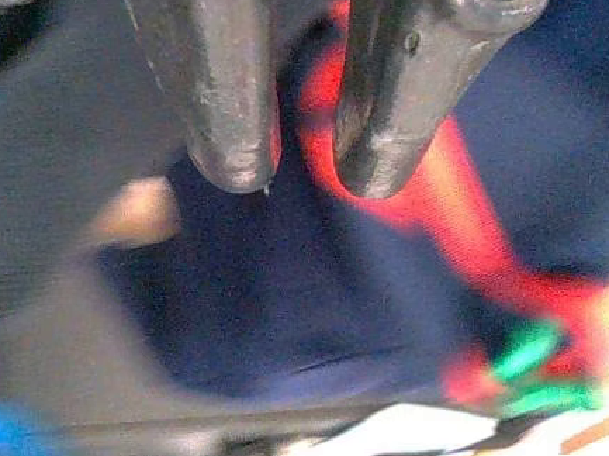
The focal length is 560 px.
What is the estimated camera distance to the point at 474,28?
0.201ft

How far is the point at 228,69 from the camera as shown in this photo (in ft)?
0.215

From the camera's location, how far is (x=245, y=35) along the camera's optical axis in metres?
0.063

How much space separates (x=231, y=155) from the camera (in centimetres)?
8.2

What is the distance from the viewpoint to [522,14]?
0.060 m

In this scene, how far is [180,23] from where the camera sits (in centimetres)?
6.0

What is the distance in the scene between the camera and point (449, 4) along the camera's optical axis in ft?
0.197

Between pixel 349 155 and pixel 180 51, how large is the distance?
3.6 centimetres

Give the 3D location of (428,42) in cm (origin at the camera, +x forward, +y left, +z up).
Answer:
(6.4, -1.4, 2.1)

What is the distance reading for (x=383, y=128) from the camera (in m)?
0.078

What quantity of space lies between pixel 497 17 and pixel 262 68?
0.027 meters

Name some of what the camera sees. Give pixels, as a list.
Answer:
- navy cloth [249,280]

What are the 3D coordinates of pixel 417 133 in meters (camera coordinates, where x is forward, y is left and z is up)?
(0.077, -0.015, 0.013)
